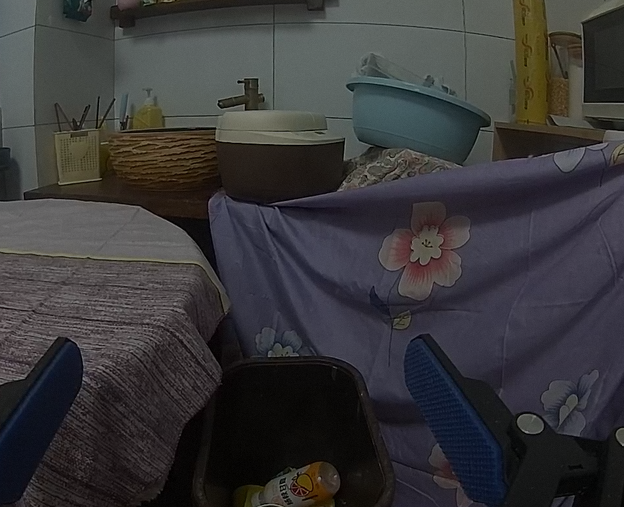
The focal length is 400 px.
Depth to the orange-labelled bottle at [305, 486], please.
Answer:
It's roughly 50.3 cm from the lens.
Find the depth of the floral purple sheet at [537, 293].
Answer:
The camera is 48.2 cm from the floral purple sheet at [537, 293].
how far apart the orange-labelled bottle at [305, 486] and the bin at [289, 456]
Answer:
Roughly 14.1 cm.
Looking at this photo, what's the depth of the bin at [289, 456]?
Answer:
It's 63.8 cm away.
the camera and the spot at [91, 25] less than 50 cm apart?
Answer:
no
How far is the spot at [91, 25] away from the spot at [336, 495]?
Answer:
Around 141.9 cm.
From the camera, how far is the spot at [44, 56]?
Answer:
Approximately 85.3 cm.
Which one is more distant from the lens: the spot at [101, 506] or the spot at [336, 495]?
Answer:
Looks like the spot at [336, 495].
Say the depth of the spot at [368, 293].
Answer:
It's about 67.5 cm away.
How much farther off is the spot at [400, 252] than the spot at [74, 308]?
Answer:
That's about 30.5 cm.
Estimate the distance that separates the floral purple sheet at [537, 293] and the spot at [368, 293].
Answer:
28.7 cm
